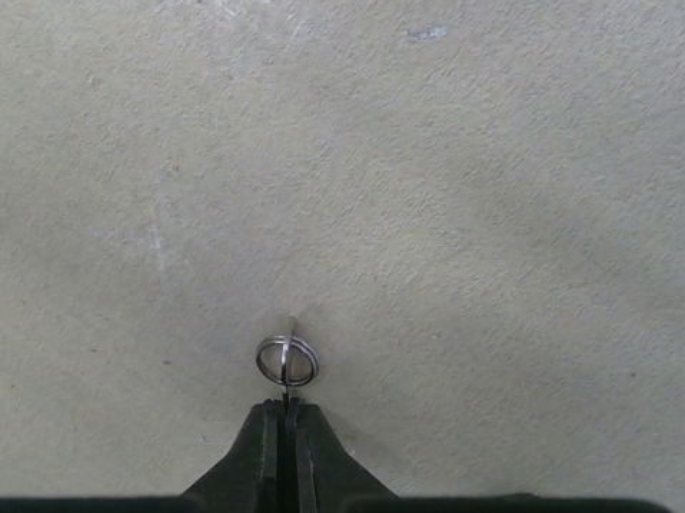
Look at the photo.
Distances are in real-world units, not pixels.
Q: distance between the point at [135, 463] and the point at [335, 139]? Approximately 10.0 cm.
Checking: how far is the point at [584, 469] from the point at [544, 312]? Approximately 4.1 cm.
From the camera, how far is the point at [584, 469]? Approximately 14.7 cm.
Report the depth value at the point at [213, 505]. Approximately 7.6 cm.
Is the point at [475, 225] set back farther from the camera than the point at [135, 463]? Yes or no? No.
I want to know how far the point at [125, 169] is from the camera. Approximately 14.2 cm.
